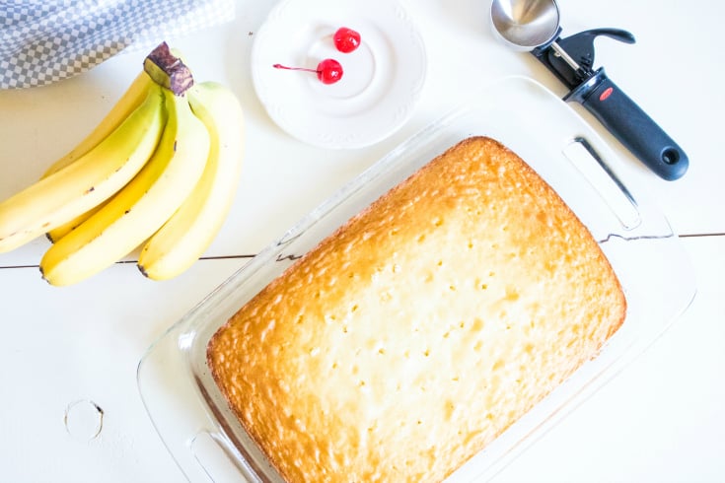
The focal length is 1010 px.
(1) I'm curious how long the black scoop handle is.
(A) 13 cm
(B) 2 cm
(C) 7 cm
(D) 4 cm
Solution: A
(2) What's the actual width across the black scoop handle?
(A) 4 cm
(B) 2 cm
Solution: A
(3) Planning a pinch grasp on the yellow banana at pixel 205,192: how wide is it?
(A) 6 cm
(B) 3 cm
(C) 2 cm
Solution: B
